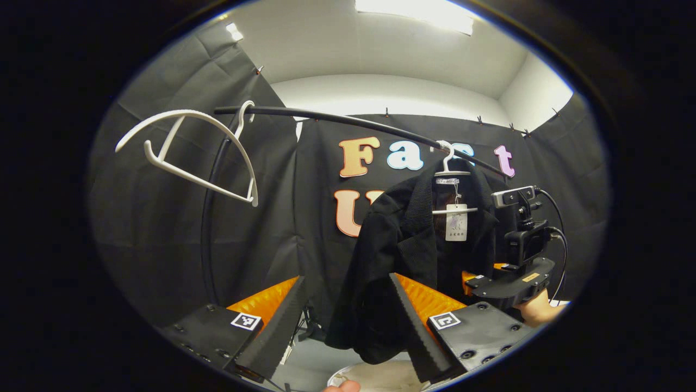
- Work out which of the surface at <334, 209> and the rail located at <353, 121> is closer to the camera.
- The rail located at <353, 121>
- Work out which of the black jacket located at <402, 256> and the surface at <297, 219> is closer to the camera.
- The black jacket located at <402, 256>
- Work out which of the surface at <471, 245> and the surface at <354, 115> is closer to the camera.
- The surface at <471, 245>
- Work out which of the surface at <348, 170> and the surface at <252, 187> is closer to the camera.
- The surface at <252, 187>
